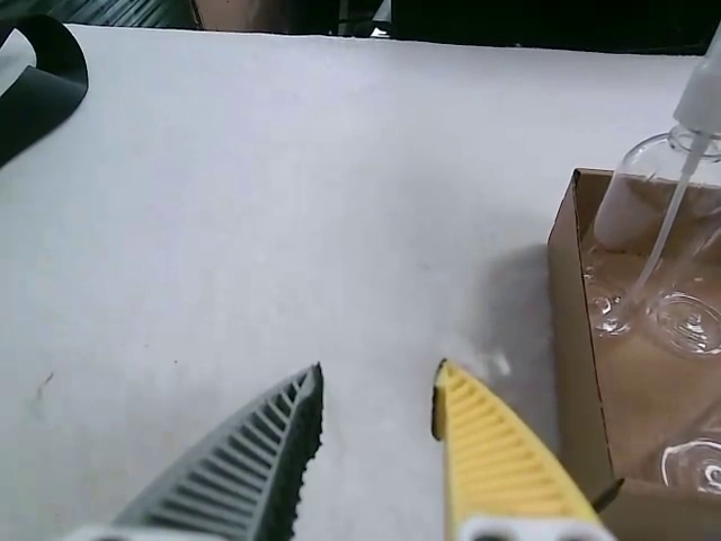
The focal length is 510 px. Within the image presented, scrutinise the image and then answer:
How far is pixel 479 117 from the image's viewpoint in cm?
36.0

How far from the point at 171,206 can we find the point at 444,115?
196 millimetres

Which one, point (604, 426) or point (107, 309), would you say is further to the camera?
point (107, 309)

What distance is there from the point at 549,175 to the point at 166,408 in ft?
0.834

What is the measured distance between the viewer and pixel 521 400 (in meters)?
0.223

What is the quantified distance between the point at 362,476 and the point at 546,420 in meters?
0.082

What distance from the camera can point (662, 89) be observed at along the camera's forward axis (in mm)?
378

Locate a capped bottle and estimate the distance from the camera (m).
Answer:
[666, 192], 0.183 m

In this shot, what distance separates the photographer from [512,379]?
22.9cm

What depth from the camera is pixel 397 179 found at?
319 millimetres

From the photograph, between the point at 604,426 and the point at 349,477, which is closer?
the point at 604,426

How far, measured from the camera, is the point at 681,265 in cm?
21.4

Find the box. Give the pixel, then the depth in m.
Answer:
[569,337], 0.215 m

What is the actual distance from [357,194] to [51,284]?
6.90 inches

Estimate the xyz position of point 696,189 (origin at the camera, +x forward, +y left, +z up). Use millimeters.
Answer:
(179, -118, 29)

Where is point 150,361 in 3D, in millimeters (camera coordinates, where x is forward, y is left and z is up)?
(239, 99, -42)

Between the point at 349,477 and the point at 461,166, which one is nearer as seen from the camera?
the point at 349,477

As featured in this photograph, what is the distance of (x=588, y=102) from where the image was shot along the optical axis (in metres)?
0.369

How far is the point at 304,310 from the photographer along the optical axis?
25.5cm
